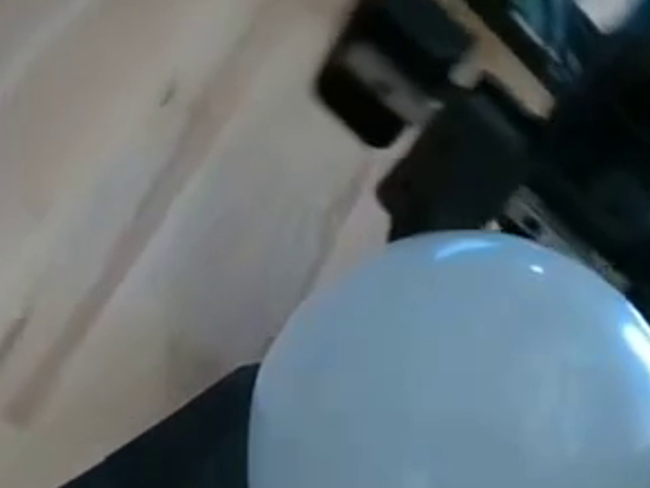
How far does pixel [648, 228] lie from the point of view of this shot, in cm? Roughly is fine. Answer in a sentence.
Pixel [648, 228] sits 20 cm from the camera.
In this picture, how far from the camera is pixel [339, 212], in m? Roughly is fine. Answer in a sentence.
From the lens, pixel [339, 212] is about 0.42 m away.
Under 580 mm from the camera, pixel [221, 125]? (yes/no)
yes
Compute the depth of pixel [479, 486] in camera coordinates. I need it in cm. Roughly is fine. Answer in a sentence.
Pixel [479, 486] has a depth from the camera of 8 cm.
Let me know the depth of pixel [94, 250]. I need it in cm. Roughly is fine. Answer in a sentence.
The camera is separated from pixel [94, 250] by 34 cm.
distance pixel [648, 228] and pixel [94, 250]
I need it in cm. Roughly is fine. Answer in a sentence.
The 3D distance between pixel [648, 228] and pixel [94, 250] comes to 24 cm.
